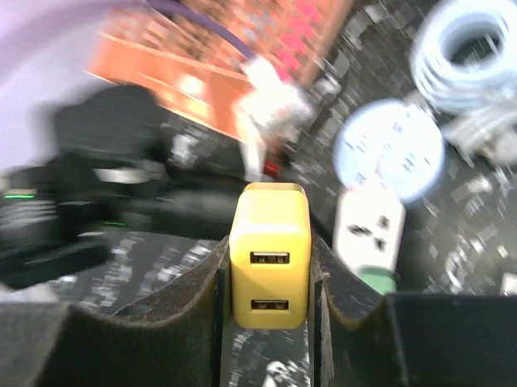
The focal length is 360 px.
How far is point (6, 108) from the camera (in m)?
0.60
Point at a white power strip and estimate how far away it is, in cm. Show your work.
Pixel: (370, 216)
Edges: (335, 227), (401, 236)
Size in pixels = sqrt((401 - 335)**2 + (236 - 227)**2) = 67 px
True size ~ 5.4 cm
Distance = focal length * true size / size in pixels = 360 * 5.4 / 67 = 29.0 cm
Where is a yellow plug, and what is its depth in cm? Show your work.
Pixel: (270, 228)
Edges: (230, 256), (310, 256)
Size in pixels = 310 - 230 = 80 px
True size ~ 2.6 cm
Distance = focal length * true size / size in pixels = 360 * 2.6 / 80 = 11.7 cm
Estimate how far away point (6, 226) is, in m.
0.23
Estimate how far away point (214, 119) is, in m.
0.47
